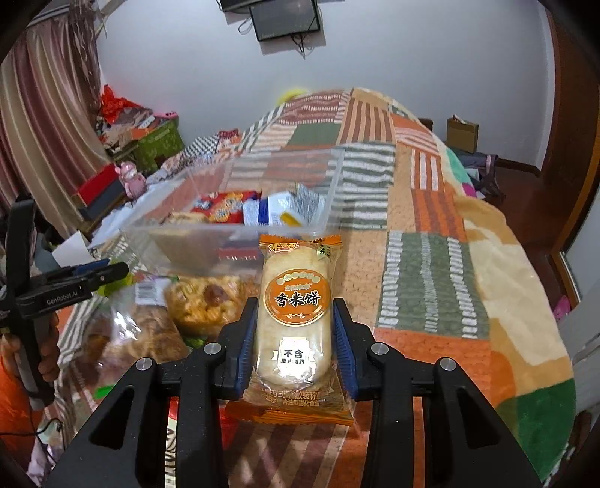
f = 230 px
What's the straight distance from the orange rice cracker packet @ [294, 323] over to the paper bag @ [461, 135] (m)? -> 1.51 meters
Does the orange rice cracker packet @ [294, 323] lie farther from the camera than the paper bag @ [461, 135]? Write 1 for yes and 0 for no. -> 0
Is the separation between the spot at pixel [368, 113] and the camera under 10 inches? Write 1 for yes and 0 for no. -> 0
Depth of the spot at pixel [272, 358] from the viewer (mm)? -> 89 millimeters
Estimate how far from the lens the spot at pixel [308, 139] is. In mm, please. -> 468 millimeters
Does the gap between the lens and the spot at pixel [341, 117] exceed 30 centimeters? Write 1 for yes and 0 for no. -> 1
